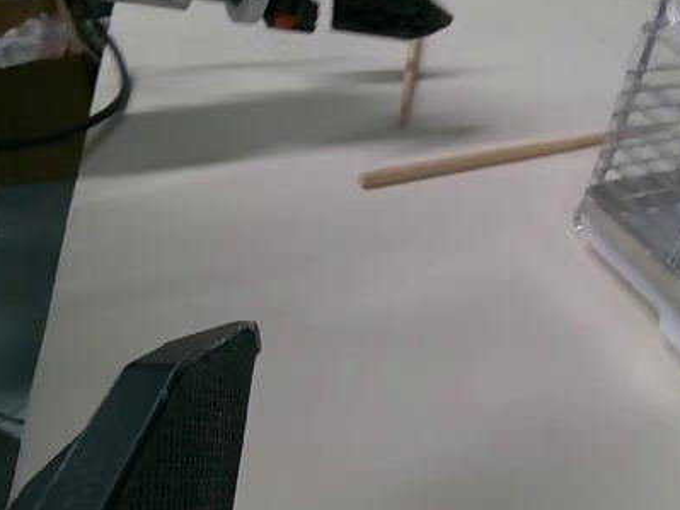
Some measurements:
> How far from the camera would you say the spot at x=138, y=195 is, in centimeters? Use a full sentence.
Seen from the camera, the spot at x=138, y=195 lies at a depth of 34.2 cm.
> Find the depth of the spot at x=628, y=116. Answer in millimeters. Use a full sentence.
The spot at x=628, y=116 appears at a camera distance of 291 mm.
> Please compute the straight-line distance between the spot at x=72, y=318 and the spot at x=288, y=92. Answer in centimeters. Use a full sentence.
The vector from the spot at x=72, y=318 to the spot at x=288, y=92 has a length of 22.5 cm.
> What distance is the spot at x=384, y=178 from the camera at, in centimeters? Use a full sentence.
From where the picture was taken, the spot at x=384, y=178 is about 36.5 cm away.
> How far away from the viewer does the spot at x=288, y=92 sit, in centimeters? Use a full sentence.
The estimated depth of the spot at x=288, y=92 from the camera is 44.2 cm.
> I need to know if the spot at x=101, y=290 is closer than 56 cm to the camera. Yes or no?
Yes
